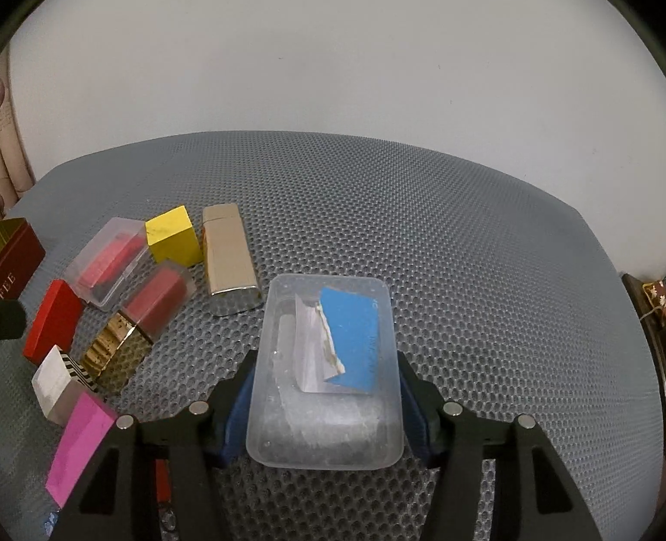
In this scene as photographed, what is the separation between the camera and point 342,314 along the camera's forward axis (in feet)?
0.397

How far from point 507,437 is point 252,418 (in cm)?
9.3

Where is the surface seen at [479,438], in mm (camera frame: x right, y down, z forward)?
(44, 50, 59)

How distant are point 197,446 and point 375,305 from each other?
98 millimetres

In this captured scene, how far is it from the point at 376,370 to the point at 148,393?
13.5 cm

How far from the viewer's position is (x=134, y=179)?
28.1cm

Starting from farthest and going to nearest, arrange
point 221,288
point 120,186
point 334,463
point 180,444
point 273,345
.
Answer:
1. point 120,186
2. point 221,288
3. point 273,345
4. point 334,463
5. point 180,444

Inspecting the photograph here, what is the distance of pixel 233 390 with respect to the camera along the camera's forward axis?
87mm

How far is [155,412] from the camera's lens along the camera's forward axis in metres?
0.113

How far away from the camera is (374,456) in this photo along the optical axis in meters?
0.080

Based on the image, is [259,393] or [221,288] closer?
[259,393]

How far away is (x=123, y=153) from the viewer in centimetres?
35.8

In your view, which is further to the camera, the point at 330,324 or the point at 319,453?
the point at 330,324

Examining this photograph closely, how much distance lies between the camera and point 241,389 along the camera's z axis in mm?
89

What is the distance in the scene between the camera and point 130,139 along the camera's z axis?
1.281ft

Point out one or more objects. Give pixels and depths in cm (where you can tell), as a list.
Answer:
- red block (53, 319)
- grey mat (460, 246)
- gold case (231, 257)
- blue card (356, 332): 11.5 cm
- clear box (328, 371)
- pink block (81, 445)

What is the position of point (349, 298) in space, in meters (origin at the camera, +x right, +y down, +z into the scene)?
(0.008, 0.013, 0.128)
